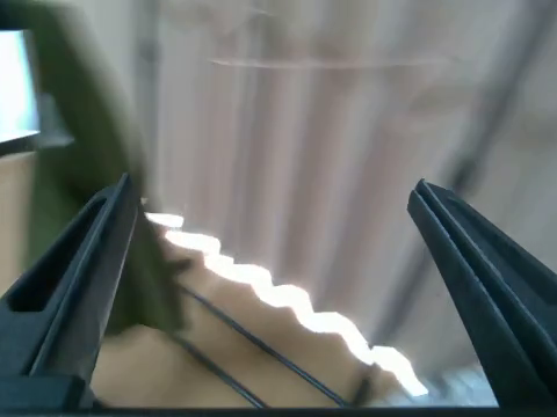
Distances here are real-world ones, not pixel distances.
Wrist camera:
<question>If I drew a straight line from the spot at (215, 397) to the spot at (200, 185), how long would it be?</question>
<answer>0.68 m</answer>
<question>Which of the spot at (298, 141) and the spot at (268, 294) is at the greater distance from the camera?</question>
<answer>the spot at (268, 294)</answer>
<question>What's the camera depth reading for the spot at (215, 397)?</question>
<answer>1.00 m</answer>
